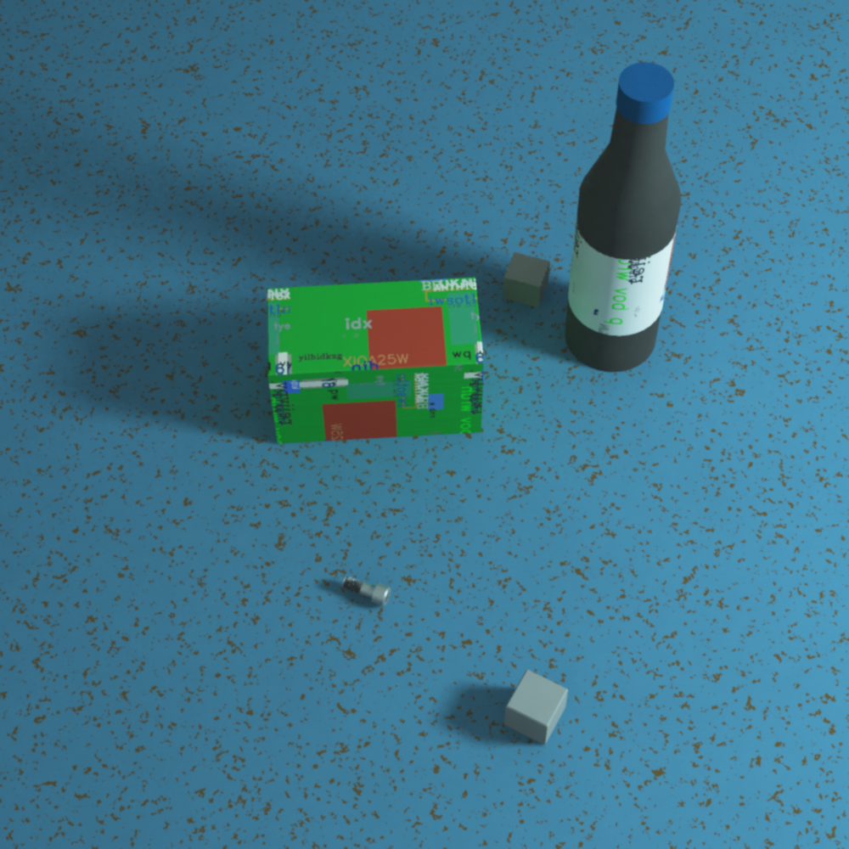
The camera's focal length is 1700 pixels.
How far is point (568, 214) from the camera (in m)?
1.173
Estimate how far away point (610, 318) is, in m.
1.053
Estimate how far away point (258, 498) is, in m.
1.049
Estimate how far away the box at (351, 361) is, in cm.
101.2
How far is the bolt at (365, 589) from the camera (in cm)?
104.9
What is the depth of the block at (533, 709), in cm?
98.0
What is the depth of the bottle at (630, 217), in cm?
100.6
